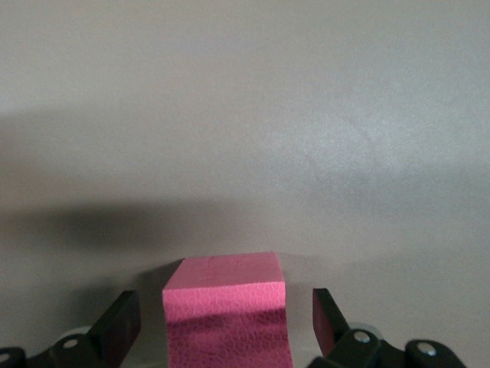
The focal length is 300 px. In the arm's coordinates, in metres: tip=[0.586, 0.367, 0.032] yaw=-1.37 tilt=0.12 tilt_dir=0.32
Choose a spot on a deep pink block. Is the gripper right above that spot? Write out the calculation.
Deep pink block: at (227, 310)
Going straight down, the gripper lands at: (227, 293)
Gap right in the picture ≈ 0.001 m
Gap up in the picture ≈ 0.002 m
Picture right, in the arm's axes = (cos(yaw), sin(yaw)) = (cos(-1.37), sin(-1.37)) = (0.199, -0.980)
Picture up, in the arm's axes = (-sin(yaw), cos(yaw)) = (0.980, 0.199)
Move = gap right × picture right + gap up × picture up = 0.001 × (0.199, -0.980) + 0.002 × (0.980, 0.199) = (0.002, -0.001) m
Goal = tip + move = (0.586, 0.367) + (0.002, -0.001) = (0.588, 0.366) m
Distance to move = √(0.002² + (-0.001)²) = 0.002 m
Lined up (within 0.02 m)? 0.002 < 0.02, so yes
